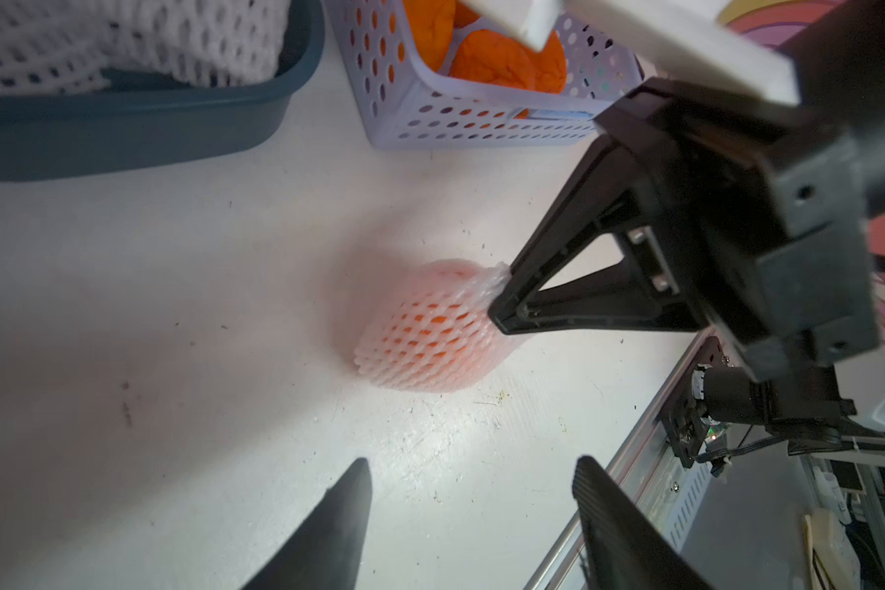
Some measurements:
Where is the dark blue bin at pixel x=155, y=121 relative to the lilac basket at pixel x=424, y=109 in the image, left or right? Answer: Left.
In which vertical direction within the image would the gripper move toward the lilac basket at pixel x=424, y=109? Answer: Up.
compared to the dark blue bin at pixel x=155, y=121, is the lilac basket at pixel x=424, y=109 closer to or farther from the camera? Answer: Farther.
